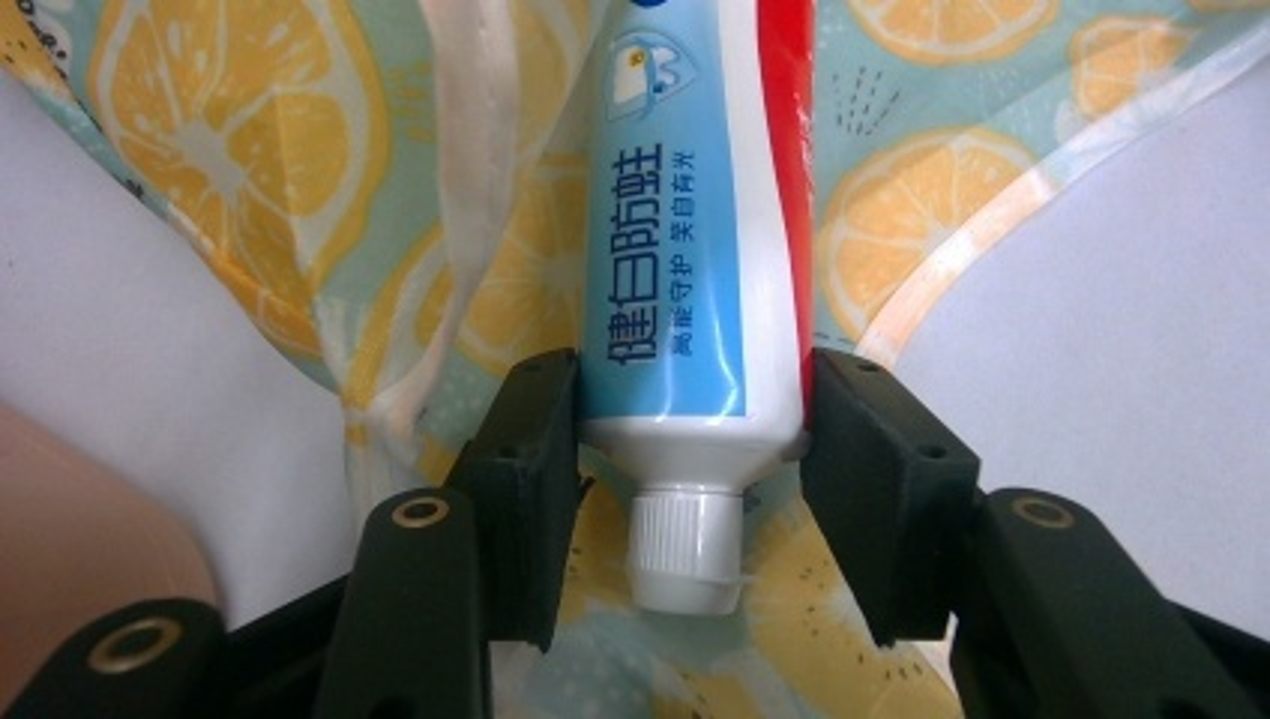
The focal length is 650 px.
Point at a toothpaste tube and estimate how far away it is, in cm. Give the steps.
Position in the image: (696, 256)
Edges: (585, 307), (810, 307)
Size in the image = 810 - 585 = 225 px
Physical size: about 3.1 cm
Depth = focal length * physical size / size in the image = 650 * 3.1 / 225 = 9.0 cm
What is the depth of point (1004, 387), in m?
0.12
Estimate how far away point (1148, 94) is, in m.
0.14
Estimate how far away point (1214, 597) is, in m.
0.12
